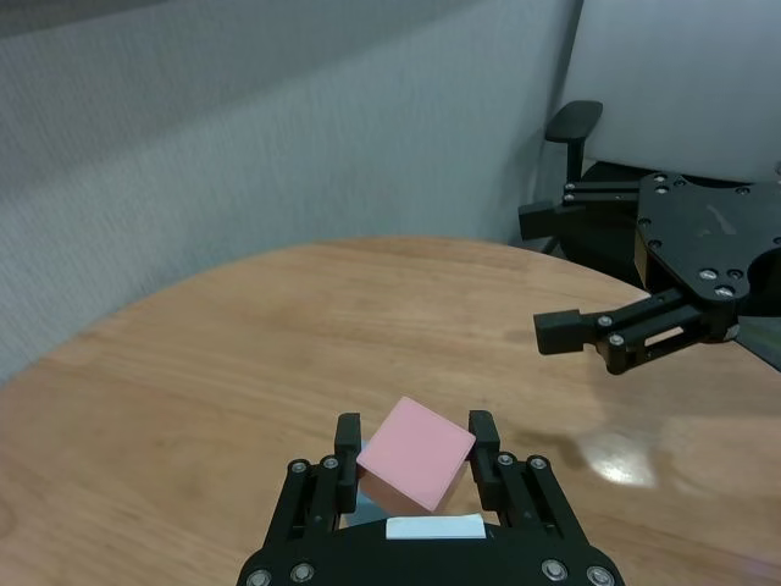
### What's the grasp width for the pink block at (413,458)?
about 3.0 cm

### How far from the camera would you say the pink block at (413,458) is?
about 14.9 cm

